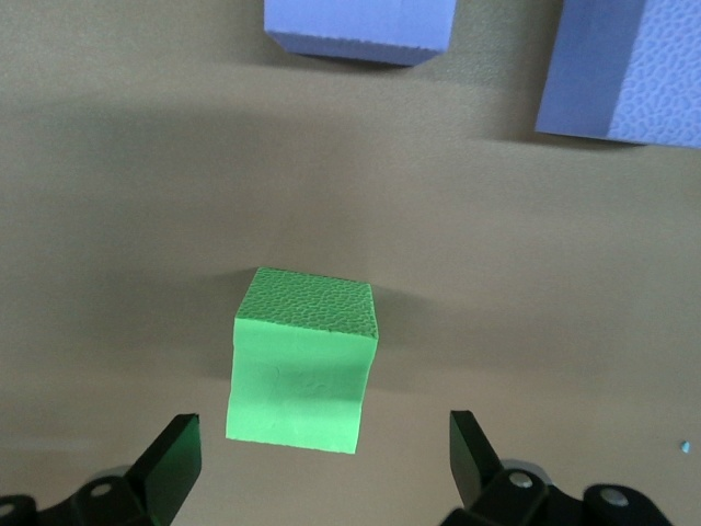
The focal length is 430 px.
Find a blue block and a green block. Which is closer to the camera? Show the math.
Blue block: at (392, 32), depth ≈ 13.7 cm
Green block: at (305, 328), depth ≈ 17.3 cm
Depths: 13.7 < 17.3
Closer: blue block
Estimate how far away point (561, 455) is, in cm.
27.5
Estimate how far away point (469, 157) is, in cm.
20.8
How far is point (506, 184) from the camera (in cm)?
21.3
